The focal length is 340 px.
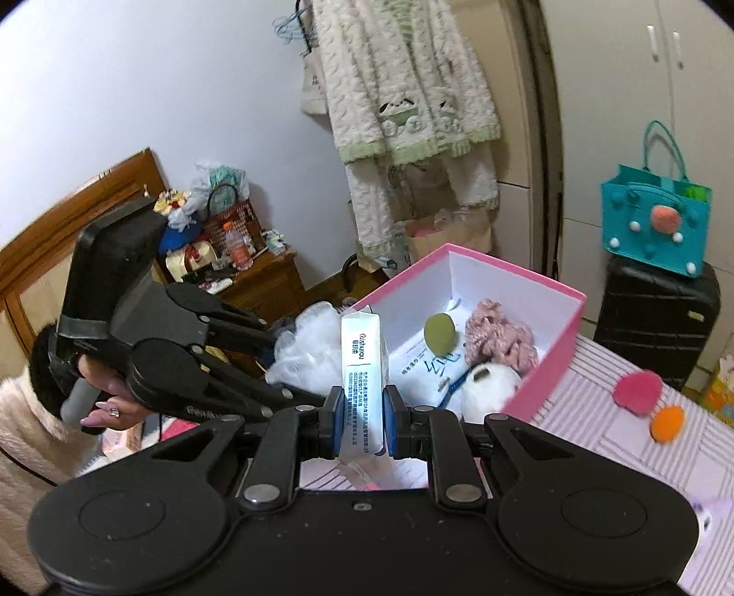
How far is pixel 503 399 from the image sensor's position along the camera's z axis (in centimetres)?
28.2

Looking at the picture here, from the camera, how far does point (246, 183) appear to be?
3.899 ft

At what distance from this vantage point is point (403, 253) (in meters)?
1.31

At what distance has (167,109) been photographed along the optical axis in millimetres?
952

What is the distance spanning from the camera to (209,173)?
1086 mm

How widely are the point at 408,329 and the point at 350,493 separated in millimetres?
387

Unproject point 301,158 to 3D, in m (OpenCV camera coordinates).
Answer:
(-0.262, -0.691, 1.351)

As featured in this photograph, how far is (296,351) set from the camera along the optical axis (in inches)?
9.36

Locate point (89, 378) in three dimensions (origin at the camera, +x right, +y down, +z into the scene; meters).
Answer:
(-0.163, 0.036, 0.154)

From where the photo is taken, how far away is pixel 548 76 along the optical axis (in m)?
0.67

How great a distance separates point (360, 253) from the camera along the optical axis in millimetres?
1553

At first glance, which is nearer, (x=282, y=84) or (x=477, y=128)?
(x=477, y=128)

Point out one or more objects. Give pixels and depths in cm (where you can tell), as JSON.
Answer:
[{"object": "orange sponge", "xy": [668, 423]}, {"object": "striped table", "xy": [597, 440], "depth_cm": 27.6}, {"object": "red puff", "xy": [639, 390], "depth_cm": 26.7}, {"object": "purple plush", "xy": [714, 511]}, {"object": "white tissue pack", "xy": [364, 367], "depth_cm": 15.3}, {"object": "black suitcase", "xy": [656, 317], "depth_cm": 61.5}]

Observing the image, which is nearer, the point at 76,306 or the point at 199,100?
the point at 76,306

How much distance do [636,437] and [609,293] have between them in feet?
1.95

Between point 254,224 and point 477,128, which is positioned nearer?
point 477,128

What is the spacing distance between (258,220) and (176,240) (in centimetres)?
34.4

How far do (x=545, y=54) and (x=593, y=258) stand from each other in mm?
646
